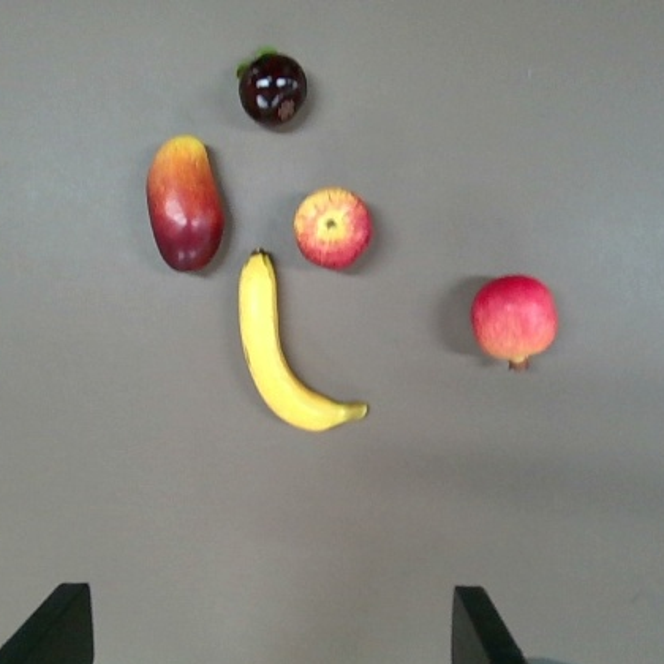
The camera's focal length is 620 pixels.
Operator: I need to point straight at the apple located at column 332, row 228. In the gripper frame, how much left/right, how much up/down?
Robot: Right: 2.9cm and up: 16.6cm.
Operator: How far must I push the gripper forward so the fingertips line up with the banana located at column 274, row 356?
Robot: ~42.9cm.
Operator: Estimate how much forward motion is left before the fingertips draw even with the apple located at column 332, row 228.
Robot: ~38.5cm.
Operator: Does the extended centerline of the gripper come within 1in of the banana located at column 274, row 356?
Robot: No.
